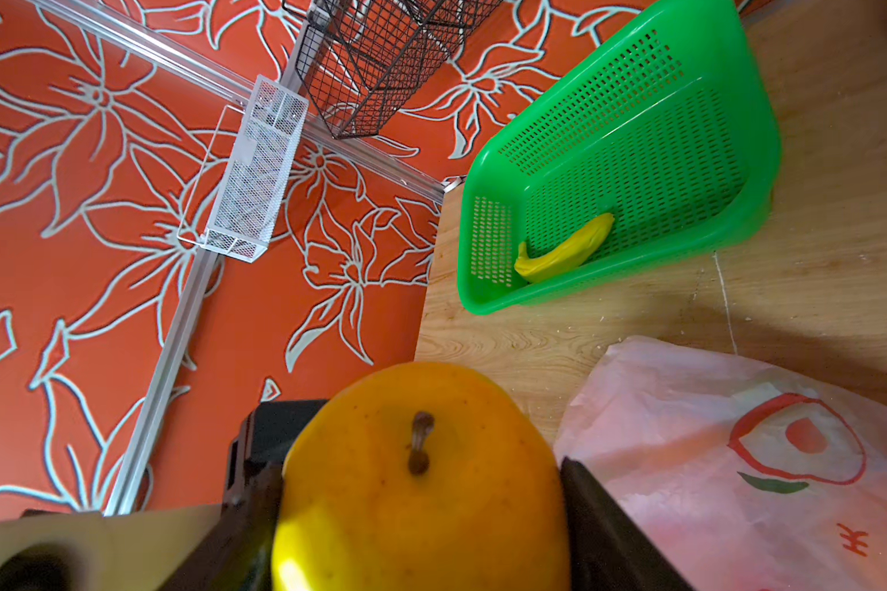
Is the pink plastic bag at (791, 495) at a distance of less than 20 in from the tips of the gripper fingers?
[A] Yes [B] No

[A] Yes

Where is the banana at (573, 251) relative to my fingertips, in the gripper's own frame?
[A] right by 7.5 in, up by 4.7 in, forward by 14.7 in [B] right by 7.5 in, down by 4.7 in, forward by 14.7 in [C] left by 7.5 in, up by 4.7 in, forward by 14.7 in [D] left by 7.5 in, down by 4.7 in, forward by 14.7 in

[B] right by 7.5 in, down by 4.7 in, forward by 14.7 in

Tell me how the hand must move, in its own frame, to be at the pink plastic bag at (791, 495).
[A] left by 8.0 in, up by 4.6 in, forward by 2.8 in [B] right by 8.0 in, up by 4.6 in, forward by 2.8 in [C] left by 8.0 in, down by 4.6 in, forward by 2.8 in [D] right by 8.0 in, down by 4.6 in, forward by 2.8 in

[D] right by 8.0 in, down by 4.6 in, forward by 2.8 in

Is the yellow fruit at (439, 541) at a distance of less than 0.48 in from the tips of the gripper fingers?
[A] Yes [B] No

[B] No

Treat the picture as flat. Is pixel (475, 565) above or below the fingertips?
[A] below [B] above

[A] below

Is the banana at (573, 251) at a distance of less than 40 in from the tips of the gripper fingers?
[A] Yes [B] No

[A] Yes

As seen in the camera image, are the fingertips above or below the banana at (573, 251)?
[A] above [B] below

[B] below

